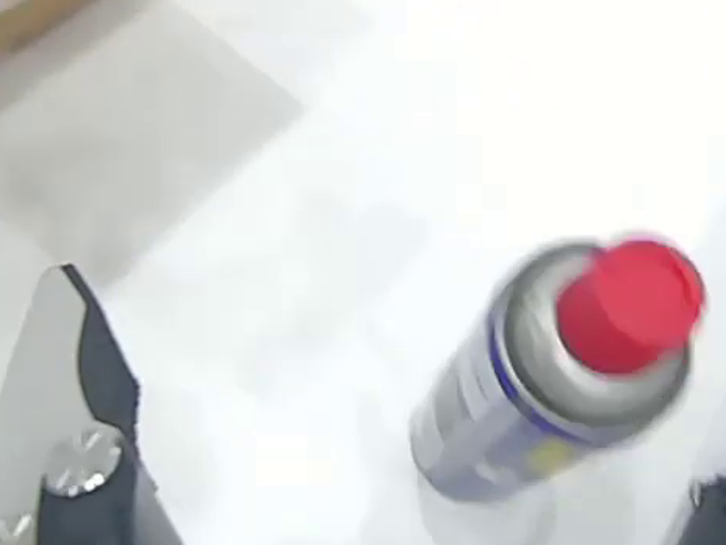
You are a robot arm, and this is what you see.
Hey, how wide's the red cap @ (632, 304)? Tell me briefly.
Somewhere near 4.0 centimeters.
